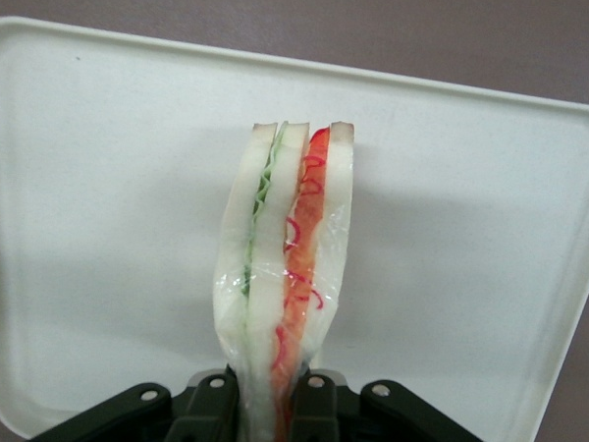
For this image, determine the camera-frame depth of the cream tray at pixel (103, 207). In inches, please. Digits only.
9.2

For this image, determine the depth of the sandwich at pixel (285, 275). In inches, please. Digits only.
4.9

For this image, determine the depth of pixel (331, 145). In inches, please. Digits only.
5.9

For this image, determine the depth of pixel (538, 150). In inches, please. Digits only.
8.9

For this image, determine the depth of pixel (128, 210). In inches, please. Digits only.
9.2

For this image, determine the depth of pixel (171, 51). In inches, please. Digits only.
8.3

